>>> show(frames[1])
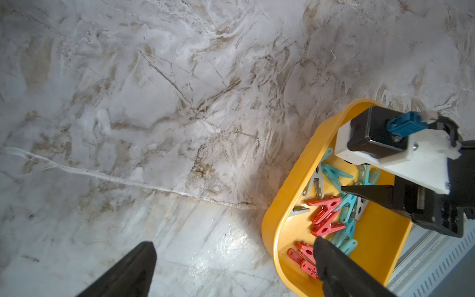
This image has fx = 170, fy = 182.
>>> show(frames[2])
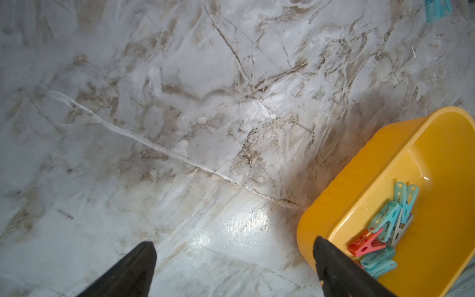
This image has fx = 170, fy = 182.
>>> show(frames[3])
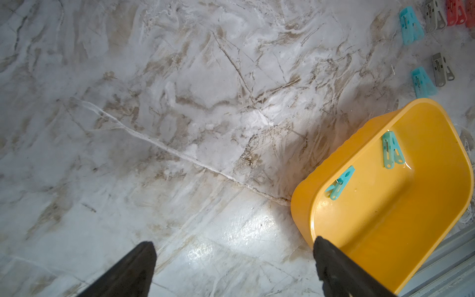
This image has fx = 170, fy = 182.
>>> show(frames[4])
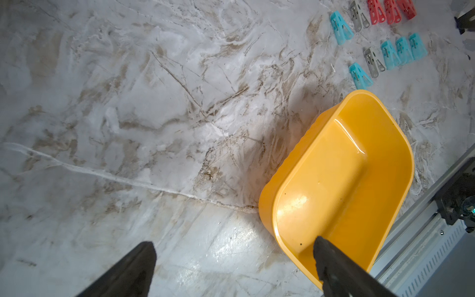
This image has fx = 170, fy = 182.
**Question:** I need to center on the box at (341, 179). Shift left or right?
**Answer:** right

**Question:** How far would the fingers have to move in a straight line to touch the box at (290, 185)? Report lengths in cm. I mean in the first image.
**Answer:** 13.5

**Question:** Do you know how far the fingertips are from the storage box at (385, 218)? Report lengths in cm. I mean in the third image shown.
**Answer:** 31.2

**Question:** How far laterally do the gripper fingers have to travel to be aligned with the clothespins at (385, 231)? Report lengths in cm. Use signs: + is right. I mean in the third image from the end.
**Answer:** 22.0

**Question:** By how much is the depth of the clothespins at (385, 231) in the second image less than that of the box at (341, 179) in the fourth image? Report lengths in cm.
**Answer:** 4.9

